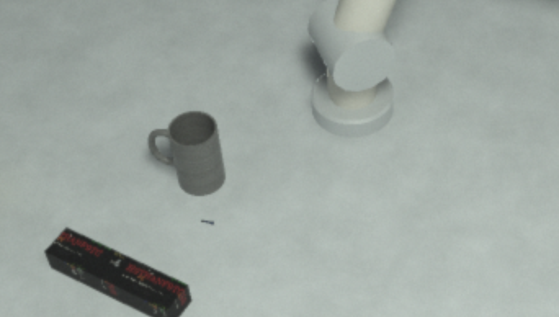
- How far is the surface at <409, 58> from me, looking through this camera? Answer in a sentence.
- The surface at <409, 58> sits about 166 cm away.
- Quick sanity check: the mug at pixel <193, 162> more than 68 cm out from the camera? (yes/no)
- yes
- Where along the depth axis is the box at pixel <118, 276>, counting from the camera? Tell me briefly.
- Depth: 138 cm.
- How far is it from the mug at pixel <193, 162> over to the box at pixel <118, 276>? Tell me briefly.
- About 19 cm.
